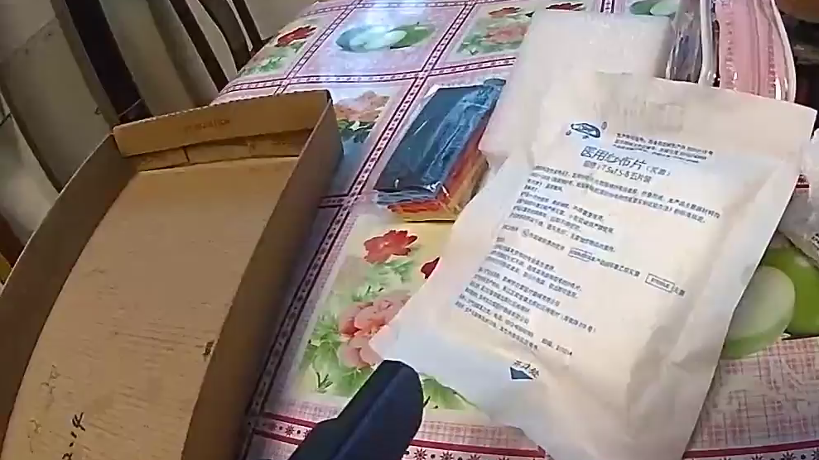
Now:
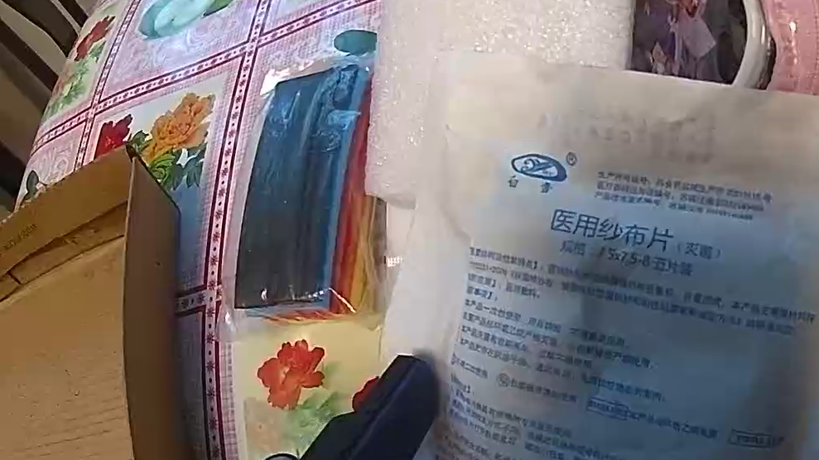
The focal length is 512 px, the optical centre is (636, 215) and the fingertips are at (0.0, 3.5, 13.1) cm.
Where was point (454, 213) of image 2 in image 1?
[531, 151]
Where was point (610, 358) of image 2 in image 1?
[591, 226]
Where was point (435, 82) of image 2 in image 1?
[540, 90]
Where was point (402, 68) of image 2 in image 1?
[522, 84]
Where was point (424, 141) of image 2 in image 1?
[525, 123]
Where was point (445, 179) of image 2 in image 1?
[531, 134]
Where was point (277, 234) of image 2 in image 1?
[419, 158]
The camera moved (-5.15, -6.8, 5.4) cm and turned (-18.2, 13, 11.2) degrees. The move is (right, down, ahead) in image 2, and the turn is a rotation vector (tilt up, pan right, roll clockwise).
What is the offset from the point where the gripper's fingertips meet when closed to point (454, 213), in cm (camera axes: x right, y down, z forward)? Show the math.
In image 1: (531, 151)
Lens distortion: small
Without the rotation = (531, 151) rotated by (18.2, -13, -11.2) degrees = (354, -1)
Disparity in y = -1 - 213 = -214 px
Pixels from centre = -1 - 215 = -216 px
Depth = (focal length × move down - pixels from centre × move ahead) / disparity = (512 × (-6.8) - (-216) × 5.4) / (-214) = (-3481.6 - (-1166.4)) / (-214) = -2315.2 / (-214) = 10.8 cm
Right of the camera ≈ -4.0 cm
Down from the camera ≈ 0.0 cm
Offset = (right, down, depth) - fingertips = (-4.0, 0.0, 10.8) - (0.0, 3.5, 13.1) = (-4.0, -3.5, -2.3) cm
Would closing now pinch that exact spot? no
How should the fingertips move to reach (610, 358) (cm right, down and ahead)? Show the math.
In image 1: (591, 226)
Lens distortion: small
Without the rotation = (591, 226) rotated by (18.2, -13, -11.2) degrees = (451, 77)
Disparity in y = 77 - 358 = -281 px
Pixels from centre = 77 - 215 = -138 px
Depth = (focal length × move down - pixels from centre × move ahead) / disparity = (512 × (-6.8) - (-138) × 5.4) / (-281) = (-3481.6 - (-745.2)) / (-281) = -2736.4 / (-281) = 9.7 cm
Right of the camera = (x - centre x) × depth / focal length = (610 - 636) × 9.7 / 512 = -0.5 cm
Down from the camera = (y - centre y) × depth / focal length = (358 - 215) × 9.7 / 512 = 2.7 cm
Offset = (right, down, depth) - fingertips = (-0.5, 2.7, 9.7) - (0.0, 3.5, 13.1) = (-0.5, -0.8, -3.4) cm
Would closing now pinch that exact spot? maybe
